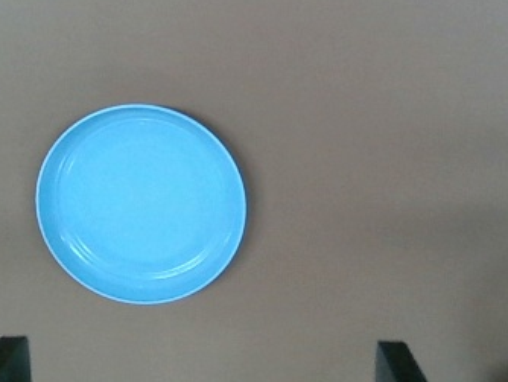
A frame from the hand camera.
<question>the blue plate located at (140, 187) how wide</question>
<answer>About 8 inches</answer>
